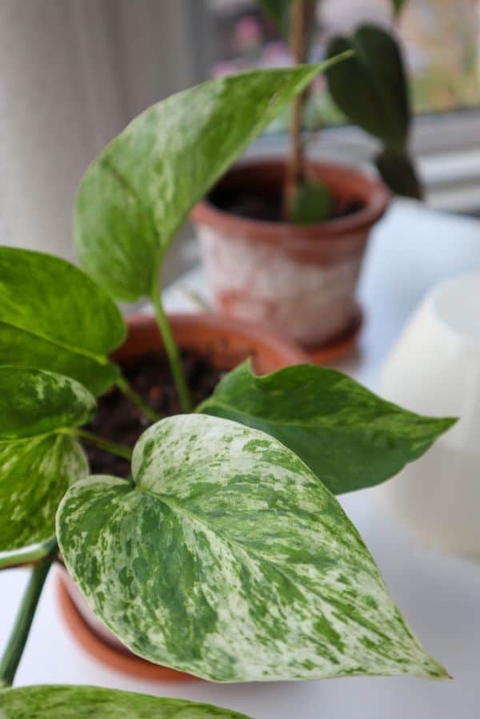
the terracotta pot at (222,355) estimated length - 160 mm.
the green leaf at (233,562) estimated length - 123 mm.
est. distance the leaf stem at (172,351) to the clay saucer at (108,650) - 125 mm.
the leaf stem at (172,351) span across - 4 mm.
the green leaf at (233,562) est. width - 72 mm.
